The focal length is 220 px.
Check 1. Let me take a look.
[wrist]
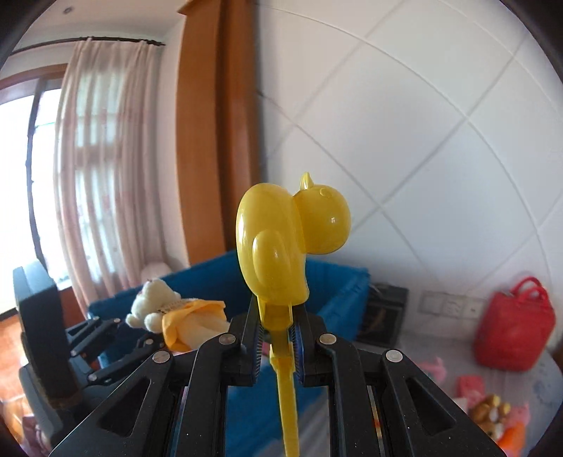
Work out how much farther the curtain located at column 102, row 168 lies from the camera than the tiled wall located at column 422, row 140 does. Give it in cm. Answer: ~42.0 cm
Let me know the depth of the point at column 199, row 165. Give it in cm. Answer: ~73.9 cm
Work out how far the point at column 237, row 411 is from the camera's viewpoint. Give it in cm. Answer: ~18.1 cm
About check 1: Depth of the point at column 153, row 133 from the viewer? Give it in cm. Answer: ~111.3 cm
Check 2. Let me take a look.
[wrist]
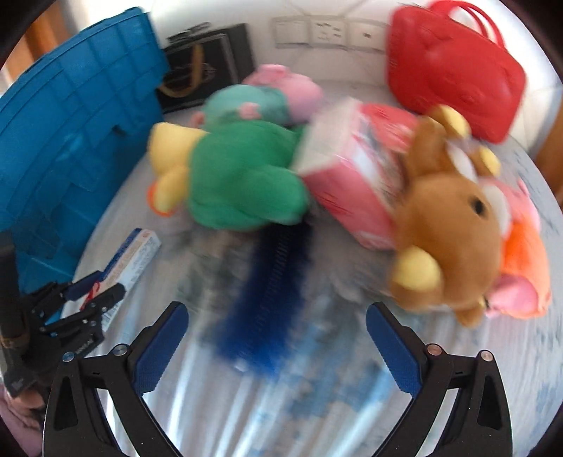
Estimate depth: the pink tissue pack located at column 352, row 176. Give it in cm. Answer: ~12.6 cm
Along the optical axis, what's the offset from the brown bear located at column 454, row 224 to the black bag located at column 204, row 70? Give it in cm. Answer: ~21.5 cm
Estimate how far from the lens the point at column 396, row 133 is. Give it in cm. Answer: ~21.8 cm
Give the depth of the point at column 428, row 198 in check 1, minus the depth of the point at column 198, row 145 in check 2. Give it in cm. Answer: 33.7 cm
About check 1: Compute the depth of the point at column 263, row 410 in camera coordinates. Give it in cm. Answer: ~20.8 cm
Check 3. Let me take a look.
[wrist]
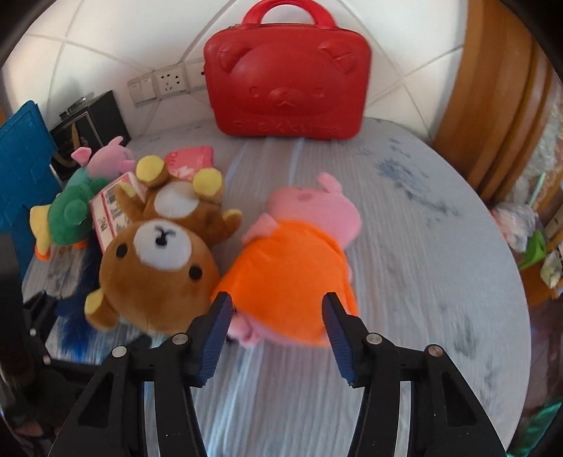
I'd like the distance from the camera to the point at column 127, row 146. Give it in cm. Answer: ~44.6 cm
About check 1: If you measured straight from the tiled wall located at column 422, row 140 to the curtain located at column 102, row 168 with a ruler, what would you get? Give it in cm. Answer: ~149.3 cm
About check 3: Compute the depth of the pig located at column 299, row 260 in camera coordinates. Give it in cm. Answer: ~16.5 cm
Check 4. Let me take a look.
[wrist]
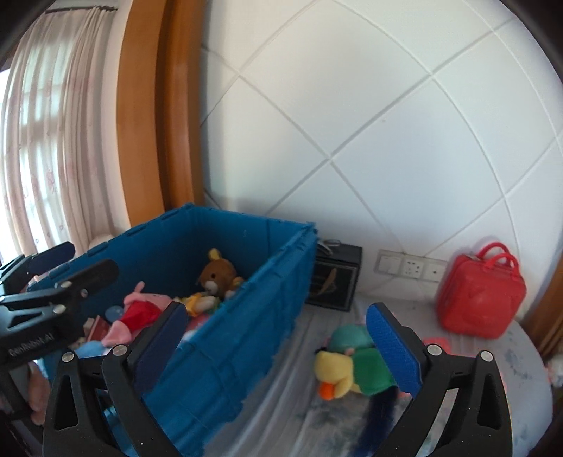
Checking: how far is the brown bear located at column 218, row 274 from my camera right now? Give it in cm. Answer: ~56.1 cm
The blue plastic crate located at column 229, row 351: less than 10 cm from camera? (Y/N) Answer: N
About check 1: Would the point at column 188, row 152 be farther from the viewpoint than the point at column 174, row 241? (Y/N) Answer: N
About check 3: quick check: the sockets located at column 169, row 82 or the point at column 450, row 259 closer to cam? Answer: the point at column 450, row 259
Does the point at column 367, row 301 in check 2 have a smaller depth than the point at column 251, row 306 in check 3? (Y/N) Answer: N
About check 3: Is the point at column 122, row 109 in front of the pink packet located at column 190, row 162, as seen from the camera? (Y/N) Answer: N
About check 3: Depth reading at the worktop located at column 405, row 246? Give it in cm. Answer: ~25.8 cm
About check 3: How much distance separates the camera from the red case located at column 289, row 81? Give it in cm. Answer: ~27.7 cm
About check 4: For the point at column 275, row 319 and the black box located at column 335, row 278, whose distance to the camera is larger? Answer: the black box located at column 335, row 278
